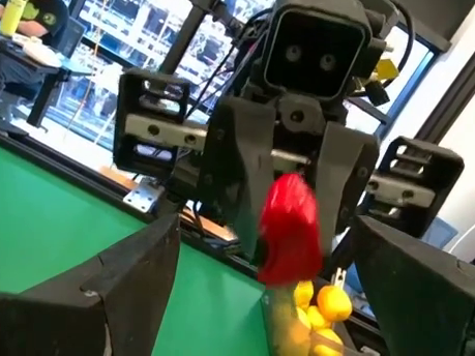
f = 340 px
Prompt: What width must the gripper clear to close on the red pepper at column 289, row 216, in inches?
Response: Something like 0.7 inches.

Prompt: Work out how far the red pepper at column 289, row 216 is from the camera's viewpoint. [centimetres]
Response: Around 10.2 centimetres.

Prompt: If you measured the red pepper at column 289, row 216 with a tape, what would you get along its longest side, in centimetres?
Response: 3.6 centimetres end to end.

